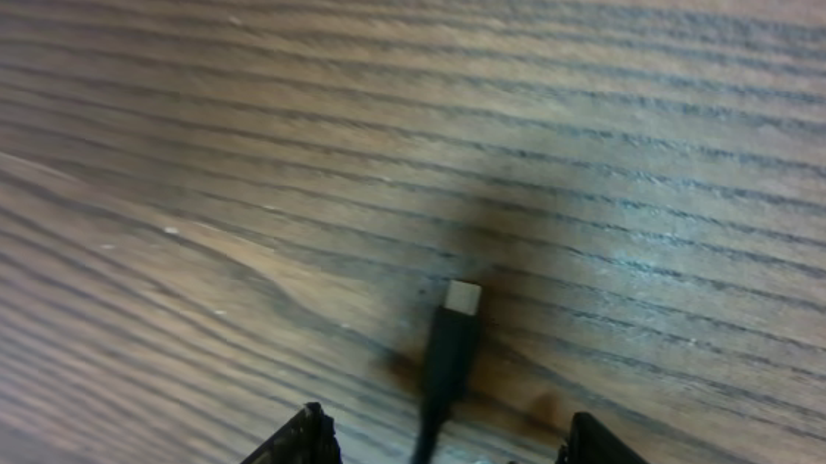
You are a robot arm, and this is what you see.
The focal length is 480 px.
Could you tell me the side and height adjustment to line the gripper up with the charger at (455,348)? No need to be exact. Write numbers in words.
One millimetre left, two millimetres up.
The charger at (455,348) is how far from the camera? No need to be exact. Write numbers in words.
One hundred eighteen millimetres.
